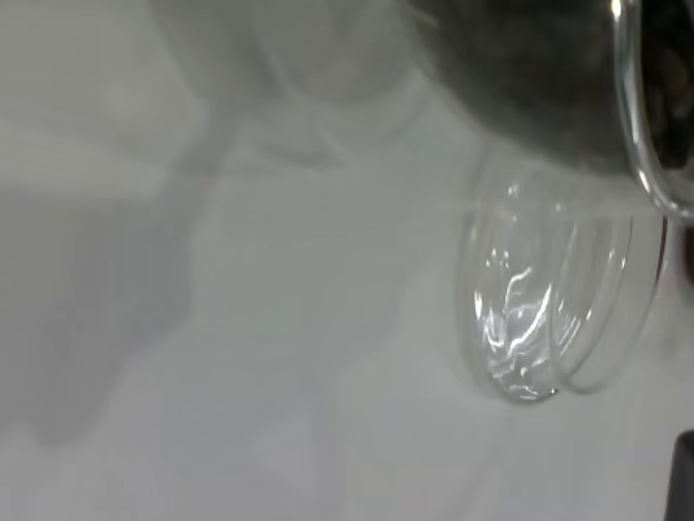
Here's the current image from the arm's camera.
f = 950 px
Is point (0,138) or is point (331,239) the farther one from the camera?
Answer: Point (331,239)
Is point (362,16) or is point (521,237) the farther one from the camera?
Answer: Point (521,237)
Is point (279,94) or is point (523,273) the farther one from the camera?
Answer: Point (523,273)
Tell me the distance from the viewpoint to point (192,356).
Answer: 18.9 cm
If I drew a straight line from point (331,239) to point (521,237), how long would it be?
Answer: 8.4 cm
